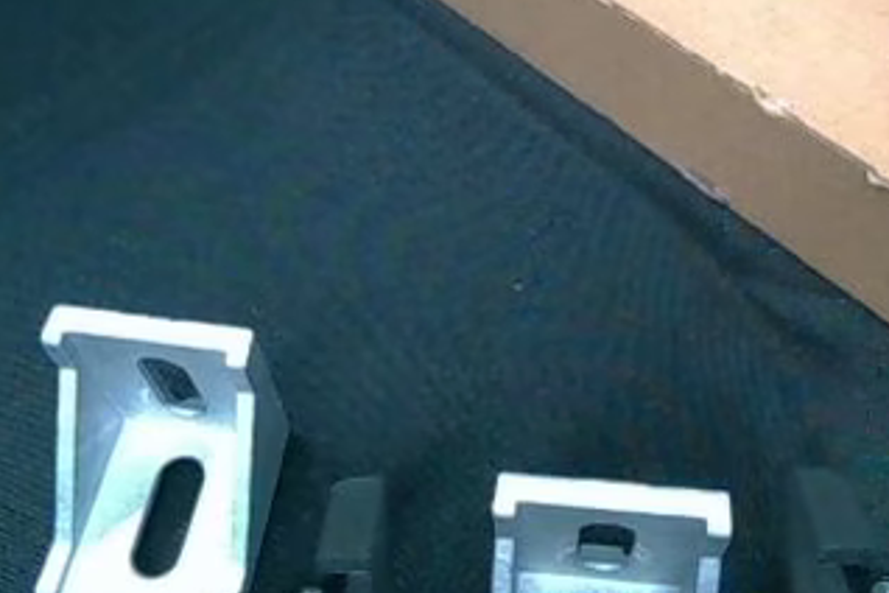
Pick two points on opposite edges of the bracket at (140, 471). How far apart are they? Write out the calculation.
Real span ≈ 3.7 cm
Opposite edges: (57, 461), (273, 489)
Apparent span = √((273 - 57)² + (489 - 461)²) = 218 px
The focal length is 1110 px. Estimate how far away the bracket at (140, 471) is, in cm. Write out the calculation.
Distance = focal length × real span / apparent span = 1110 × 3.7 / 218 = 18.8 cm
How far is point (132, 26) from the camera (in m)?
0.28
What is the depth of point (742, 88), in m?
0.21
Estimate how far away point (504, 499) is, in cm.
16.3
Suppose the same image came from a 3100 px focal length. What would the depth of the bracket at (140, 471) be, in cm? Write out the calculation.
Distance = focal length × real span / apparent span = 3100 × 3.7 / 218 = 52.6 cm
